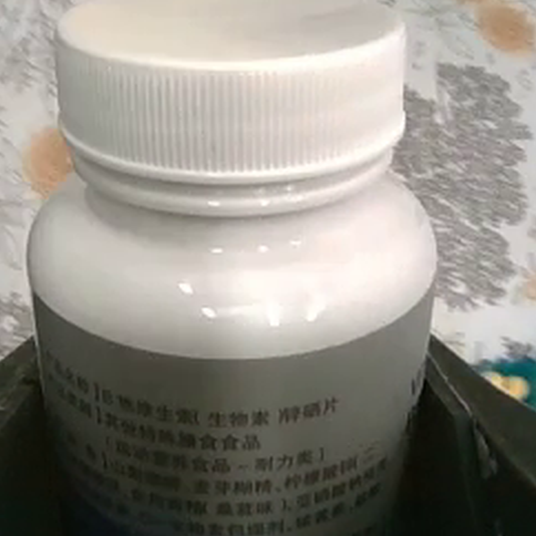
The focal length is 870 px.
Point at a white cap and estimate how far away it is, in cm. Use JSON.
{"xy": [231, 83], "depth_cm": 8.4}
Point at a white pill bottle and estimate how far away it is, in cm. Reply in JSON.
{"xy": [231, 262], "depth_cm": 9.1}
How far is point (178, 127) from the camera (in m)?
0.086
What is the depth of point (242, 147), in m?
0.086
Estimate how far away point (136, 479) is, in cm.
9.9
